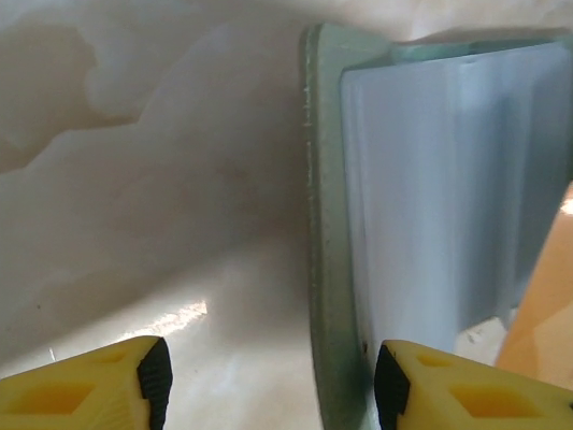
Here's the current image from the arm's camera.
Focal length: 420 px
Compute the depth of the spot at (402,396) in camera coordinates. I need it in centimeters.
That's 7.8 cm.

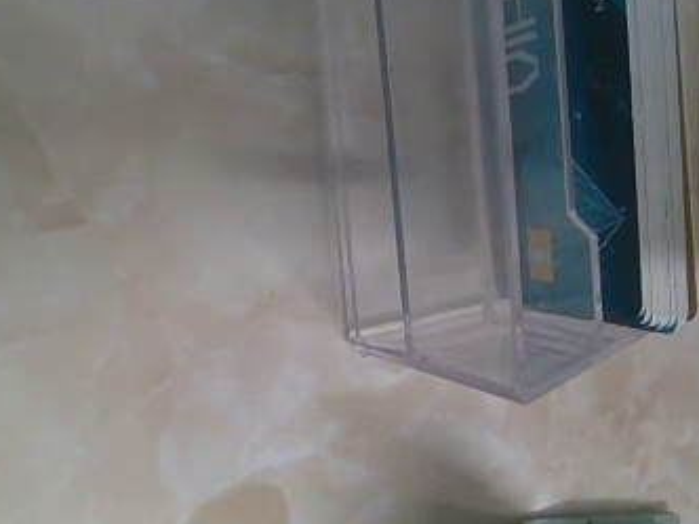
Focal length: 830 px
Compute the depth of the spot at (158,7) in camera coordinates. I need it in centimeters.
That's 16.0 cm.

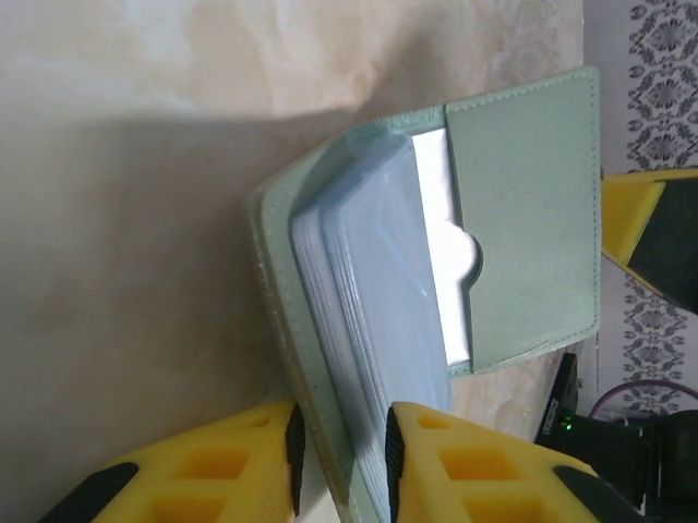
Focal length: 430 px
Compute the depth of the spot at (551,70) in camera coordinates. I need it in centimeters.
That's 32.8 cm.

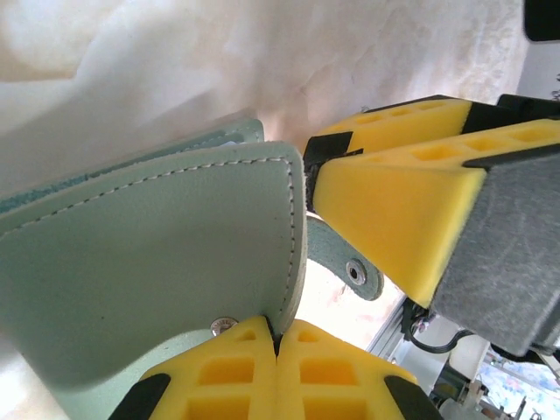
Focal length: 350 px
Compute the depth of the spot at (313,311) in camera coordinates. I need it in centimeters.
That's 19.8 cm.

